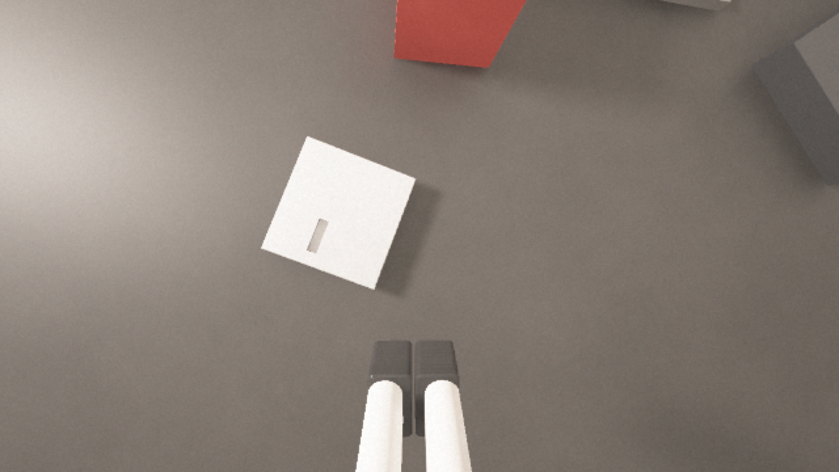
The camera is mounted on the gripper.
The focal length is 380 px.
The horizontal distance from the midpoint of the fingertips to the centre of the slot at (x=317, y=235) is 61 millimetres.
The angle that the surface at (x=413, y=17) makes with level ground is 90°.
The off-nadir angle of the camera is 7°.
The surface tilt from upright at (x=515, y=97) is 90°.
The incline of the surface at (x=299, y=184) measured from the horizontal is 0°.
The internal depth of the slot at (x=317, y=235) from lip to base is 4 millimetres.
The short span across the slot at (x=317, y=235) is 5 millimetres.
